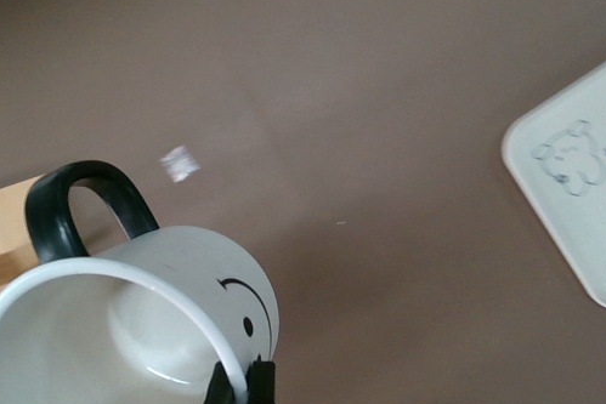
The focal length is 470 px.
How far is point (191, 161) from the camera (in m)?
0.472
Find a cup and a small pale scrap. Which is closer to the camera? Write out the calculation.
Cup: pixel (113, 339), depth ≈ 20.1 cm
Small pale scrap: pixel (180, 164), depth ≈ 47.3 cm
Comparison: 20.1 < 47.3
Closer to the camera: cup
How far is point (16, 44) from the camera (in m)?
0.470
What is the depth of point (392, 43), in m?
0.456
